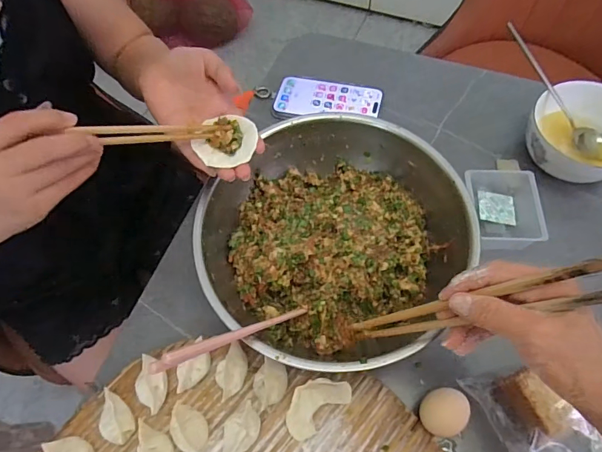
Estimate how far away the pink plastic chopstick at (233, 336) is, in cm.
33.1
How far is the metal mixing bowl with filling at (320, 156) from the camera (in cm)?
43.6
